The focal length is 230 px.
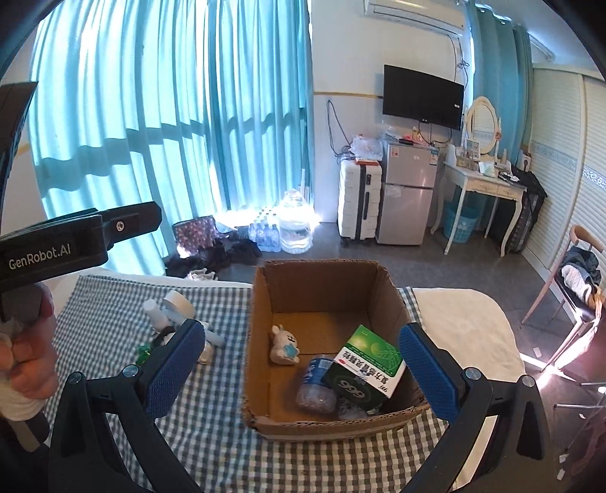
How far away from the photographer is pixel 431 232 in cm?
193.5

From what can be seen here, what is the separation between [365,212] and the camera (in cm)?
163.0

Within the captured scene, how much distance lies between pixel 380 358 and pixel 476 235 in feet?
7.698

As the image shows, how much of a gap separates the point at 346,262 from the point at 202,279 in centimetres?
121.6

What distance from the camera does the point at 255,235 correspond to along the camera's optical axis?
170.9cm

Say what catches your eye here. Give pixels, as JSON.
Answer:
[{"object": "cardboard box", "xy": [261, 303]}]

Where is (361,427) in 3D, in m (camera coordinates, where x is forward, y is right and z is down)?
(0.214, 0.070, 0.203)

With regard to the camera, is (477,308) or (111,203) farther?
(111,203)

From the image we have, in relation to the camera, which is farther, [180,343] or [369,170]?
[369,170]

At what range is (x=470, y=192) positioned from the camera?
172.7cm

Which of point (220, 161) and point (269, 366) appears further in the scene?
point (220, 161)

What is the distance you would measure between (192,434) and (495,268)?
86.67 inches

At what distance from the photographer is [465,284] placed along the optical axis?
4.513 ft

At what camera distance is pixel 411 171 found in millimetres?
1435

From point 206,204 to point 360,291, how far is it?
189.3cm

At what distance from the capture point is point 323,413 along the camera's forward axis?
0.317 metres

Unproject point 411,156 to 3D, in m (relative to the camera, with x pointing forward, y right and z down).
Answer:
(1.380, 0.744, -0.669)

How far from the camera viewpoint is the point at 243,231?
192.5 centimetres
